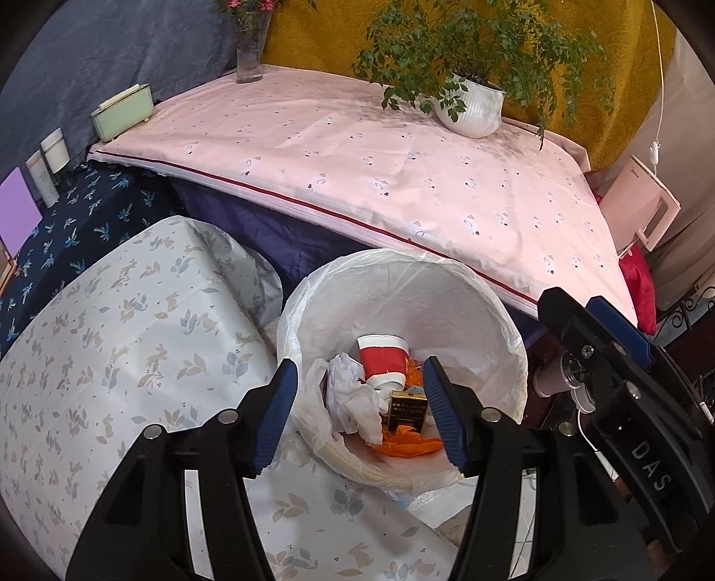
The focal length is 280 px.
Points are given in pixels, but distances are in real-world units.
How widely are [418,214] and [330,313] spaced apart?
0.16 metres

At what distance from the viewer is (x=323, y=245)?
622 millimetres

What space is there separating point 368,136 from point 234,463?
515 mm

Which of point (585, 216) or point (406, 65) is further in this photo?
point (585, 216)

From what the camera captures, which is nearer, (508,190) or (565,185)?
(508,190)

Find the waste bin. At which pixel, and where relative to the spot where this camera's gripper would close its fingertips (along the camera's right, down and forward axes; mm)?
[514, 340], offset (170, 20, 132)

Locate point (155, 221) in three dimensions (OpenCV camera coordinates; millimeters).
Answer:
(-563, -189, 591)

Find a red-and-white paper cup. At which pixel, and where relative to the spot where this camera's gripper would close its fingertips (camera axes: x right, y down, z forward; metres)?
[383,360], offset (0.038, 0.072, 0.277)

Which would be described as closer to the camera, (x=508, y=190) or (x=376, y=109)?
(x=508, y=190)

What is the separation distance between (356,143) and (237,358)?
0.39 metres

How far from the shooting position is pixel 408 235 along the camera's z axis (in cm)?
31.1

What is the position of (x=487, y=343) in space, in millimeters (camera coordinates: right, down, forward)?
(157, 66, 306)

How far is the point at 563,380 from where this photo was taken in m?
0.44

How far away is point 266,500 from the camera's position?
0.17 metres

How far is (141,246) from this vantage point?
30.0cm

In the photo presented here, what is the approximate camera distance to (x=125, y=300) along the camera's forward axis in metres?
0.25

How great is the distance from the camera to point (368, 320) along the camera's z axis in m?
0.40

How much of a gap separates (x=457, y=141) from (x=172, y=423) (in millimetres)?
658

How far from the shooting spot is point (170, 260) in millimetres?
292
